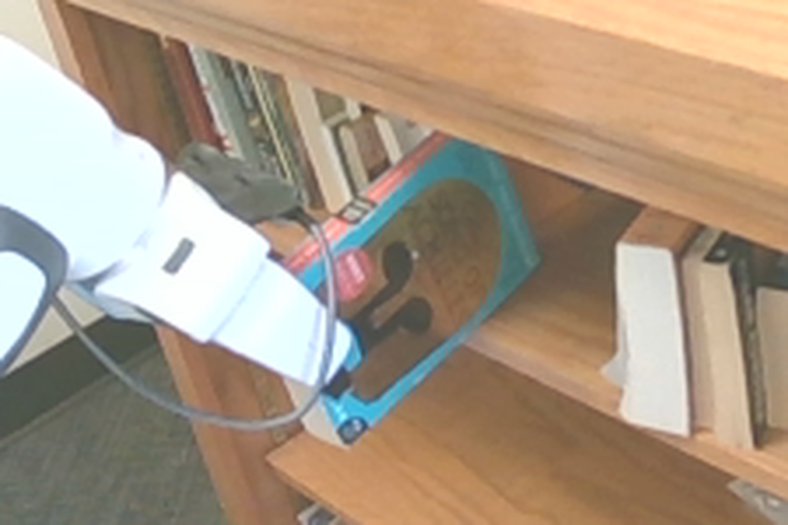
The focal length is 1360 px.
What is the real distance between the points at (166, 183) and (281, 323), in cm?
9.5
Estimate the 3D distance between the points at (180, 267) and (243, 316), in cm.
4.1
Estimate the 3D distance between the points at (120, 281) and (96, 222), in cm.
4.0
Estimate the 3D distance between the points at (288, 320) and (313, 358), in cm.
2.9
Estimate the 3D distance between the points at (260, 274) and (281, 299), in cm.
1.7
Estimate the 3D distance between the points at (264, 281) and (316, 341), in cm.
4.5
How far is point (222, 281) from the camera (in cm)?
69.7
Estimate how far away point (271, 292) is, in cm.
71.6
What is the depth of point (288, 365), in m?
0.73
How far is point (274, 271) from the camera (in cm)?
71.8
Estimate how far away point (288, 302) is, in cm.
72.0
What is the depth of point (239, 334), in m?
0.71
